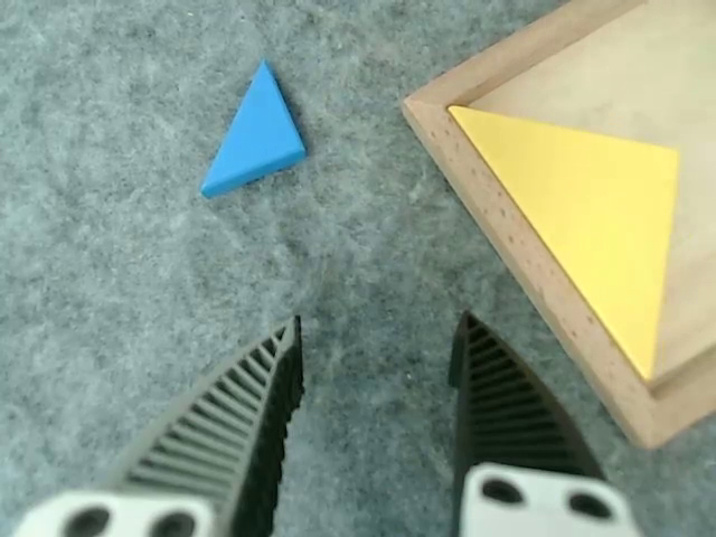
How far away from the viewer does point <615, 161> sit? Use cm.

14.5 centimetres

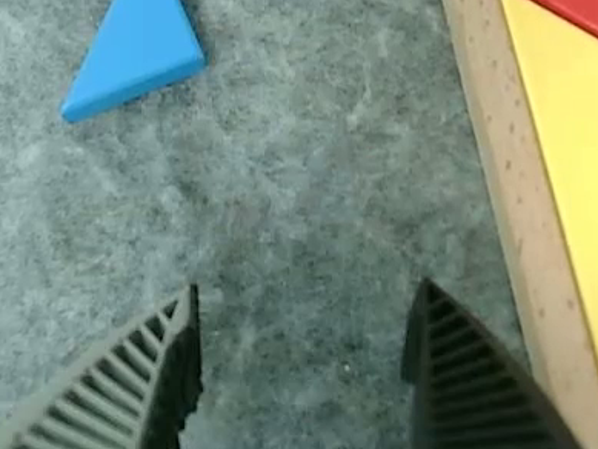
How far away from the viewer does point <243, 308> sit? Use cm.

14.5 centimetres

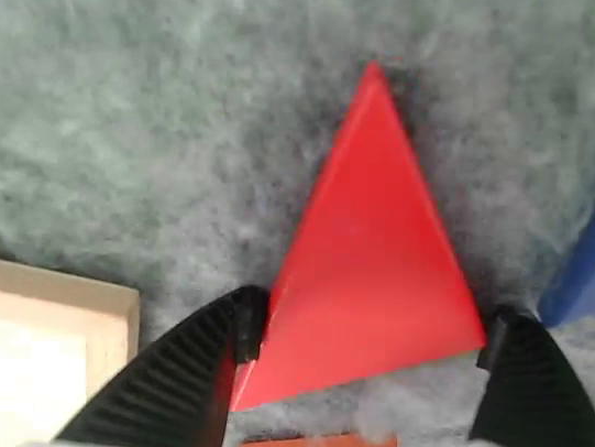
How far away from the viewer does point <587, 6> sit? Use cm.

7.3 centimetres

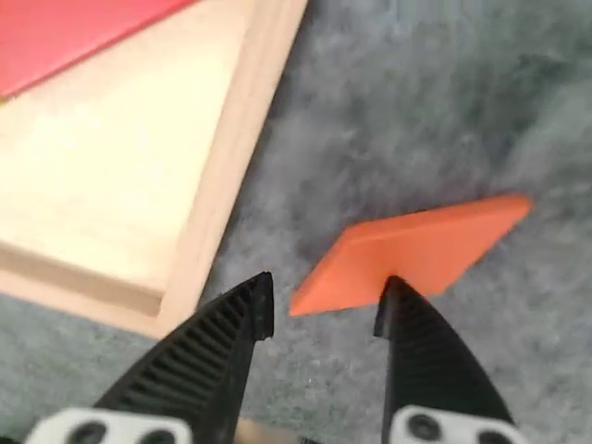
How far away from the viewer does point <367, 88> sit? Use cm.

10.4 centimetres

